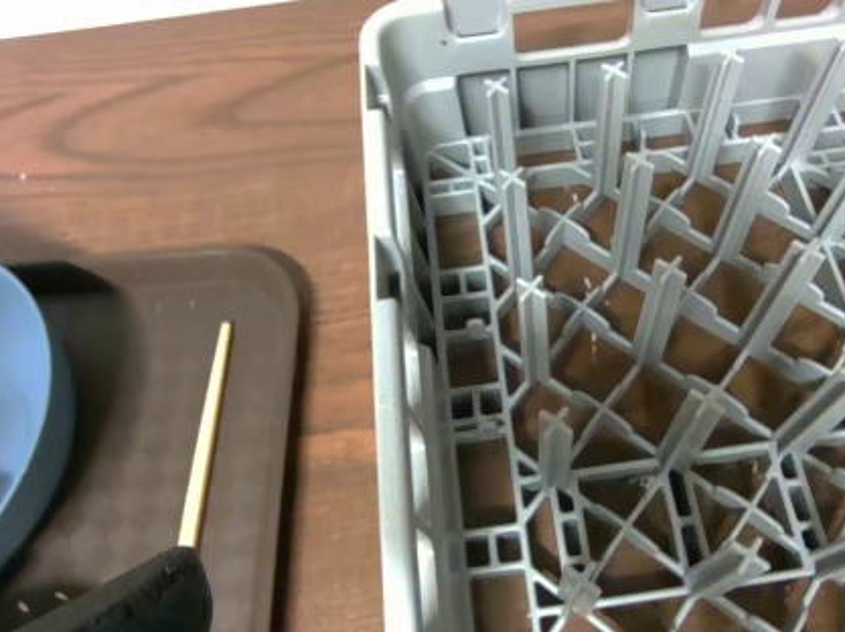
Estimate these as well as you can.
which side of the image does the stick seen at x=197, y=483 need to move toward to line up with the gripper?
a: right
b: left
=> a
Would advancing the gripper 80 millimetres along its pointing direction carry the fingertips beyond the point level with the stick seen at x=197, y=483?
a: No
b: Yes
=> a
